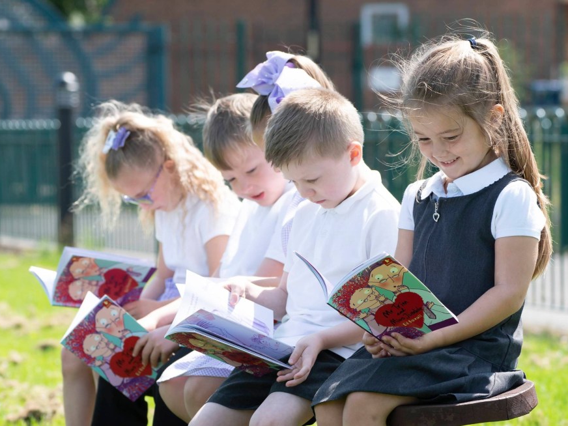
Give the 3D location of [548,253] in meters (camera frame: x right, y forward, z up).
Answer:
(0.74, 4.61, -0.11)

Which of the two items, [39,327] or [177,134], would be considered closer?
[177,134]

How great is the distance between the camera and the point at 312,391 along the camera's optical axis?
476cm

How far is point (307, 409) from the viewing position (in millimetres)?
4794

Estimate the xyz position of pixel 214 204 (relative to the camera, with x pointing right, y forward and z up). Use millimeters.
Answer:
(-280, 6640, 33)

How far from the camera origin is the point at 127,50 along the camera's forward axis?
97.5 feet

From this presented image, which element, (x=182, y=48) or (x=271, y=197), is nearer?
(x=271, y=197)

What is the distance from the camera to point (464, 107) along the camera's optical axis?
4460 mm

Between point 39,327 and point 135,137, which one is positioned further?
point 39,327

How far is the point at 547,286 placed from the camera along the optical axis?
42.9ft

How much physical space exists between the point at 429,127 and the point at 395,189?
23.4 ft

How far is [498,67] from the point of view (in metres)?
4.59

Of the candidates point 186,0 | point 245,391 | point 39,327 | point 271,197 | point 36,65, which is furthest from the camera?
point 186,0

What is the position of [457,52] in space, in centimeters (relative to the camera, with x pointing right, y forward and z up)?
(48, 458, 45)

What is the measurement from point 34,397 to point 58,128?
9.16 meters

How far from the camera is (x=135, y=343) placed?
580 cm

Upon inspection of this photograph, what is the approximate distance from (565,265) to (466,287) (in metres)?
9.29

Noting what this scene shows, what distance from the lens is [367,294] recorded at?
4.14 m

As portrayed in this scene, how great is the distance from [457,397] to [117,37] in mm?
25435

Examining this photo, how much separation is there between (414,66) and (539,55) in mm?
34454

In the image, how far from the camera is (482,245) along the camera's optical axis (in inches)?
177

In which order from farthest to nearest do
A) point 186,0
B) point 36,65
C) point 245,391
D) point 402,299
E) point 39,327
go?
point 186,0, point 36,65, point 39,327, point 245,391, point 402,299

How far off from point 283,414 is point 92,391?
1.91 m
